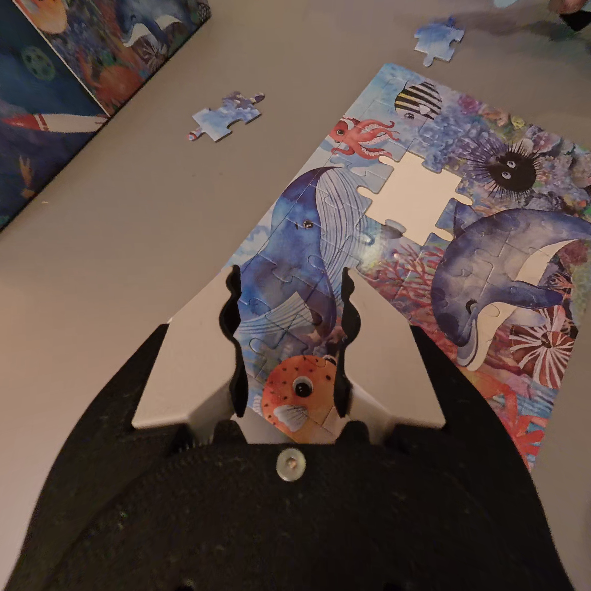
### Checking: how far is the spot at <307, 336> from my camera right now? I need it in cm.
15.7 cm

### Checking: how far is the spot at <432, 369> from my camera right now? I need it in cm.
7.6 cm

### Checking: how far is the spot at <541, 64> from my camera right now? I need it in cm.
22.5 cm

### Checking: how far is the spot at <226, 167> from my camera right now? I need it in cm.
19.3 cm

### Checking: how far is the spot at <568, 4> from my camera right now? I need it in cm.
20.3 cm

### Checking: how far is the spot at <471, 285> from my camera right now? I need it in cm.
16.7 cm

